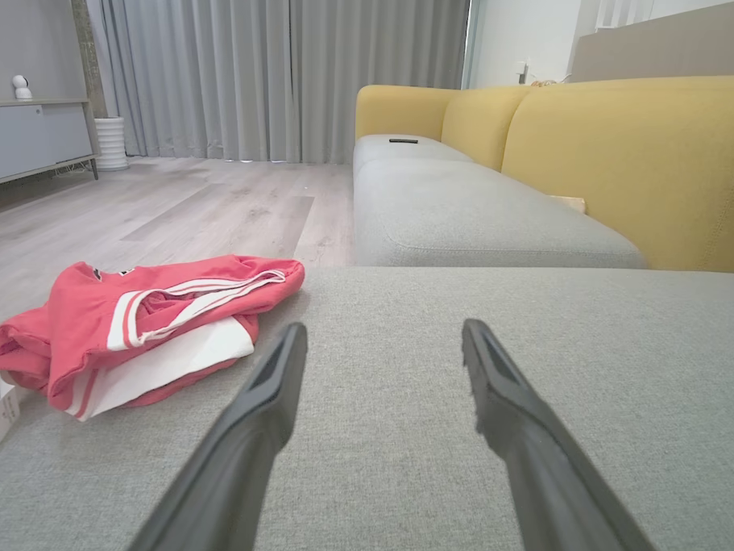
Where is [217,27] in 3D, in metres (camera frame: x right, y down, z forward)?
(-1.263, -2.091, 3.426)

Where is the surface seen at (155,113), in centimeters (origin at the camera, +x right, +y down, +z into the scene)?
(-191.6, -146.7, 366.6)

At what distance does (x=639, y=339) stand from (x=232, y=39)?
13.116ft

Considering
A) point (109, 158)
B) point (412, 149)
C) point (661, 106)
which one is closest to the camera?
point (661, 106)

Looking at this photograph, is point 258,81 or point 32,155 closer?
point 32,155

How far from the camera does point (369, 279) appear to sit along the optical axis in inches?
19.00

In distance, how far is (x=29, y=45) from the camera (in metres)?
2.58

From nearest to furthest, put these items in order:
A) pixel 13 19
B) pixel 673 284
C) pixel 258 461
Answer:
pixel 258 461
pixel 673 284
pixel 13 19

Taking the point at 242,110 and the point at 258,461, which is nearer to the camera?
the point at 258,461

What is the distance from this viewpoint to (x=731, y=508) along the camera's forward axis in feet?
0.69

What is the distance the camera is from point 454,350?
1.095ft

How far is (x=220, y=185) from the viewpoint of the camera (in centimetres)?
274.3

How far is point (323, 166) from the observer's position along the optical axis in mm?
3668

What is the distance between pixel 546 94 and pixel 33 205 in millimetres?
2561

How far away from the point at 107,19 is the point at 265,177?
6.426 feet

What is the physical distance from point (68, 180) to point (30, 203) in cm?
66.2

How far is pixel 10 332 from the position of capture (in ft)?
0.88

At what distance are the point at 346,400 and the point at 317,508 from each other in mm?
80

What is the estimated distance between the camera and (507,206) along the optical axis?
0.91m

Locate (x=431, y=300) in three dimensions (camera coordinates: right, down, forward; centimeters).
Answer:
(7.0, 2.7, 42.1)

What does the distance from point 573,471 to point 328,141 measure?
402.3cm

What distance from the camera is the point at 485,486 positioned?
8.75 inches
